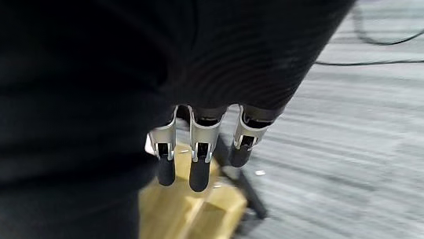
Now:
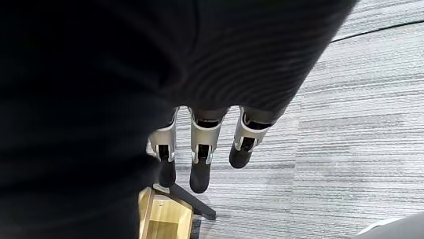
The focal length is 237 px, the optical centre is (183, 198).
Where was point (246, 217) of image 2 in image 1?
[298, 227]
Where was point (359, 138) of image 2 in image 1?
out of view
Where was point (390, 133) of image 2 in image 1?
out of view
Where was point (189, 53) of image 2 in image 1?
on the gripper
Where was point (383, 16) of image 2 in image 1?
out of view
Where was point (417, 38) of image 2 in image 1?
out of view
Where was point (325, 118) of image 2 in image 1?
out of view
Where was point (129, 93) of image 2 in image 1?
on the gripper
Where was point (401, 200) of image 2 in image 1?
out of view
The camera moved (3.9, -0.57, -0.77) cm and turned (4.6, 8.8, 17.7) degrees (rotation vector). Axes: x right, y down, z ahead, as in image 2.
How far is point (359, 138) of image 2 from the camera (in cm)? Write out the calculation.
In image 1: out of view, so can't triangulate
Estimated depth ~ 52.8 cm
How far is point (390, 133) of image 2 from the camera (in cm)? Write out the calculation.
In image 1: out of view, so can't triangulate
Estimated depth ~ 50.4 cm
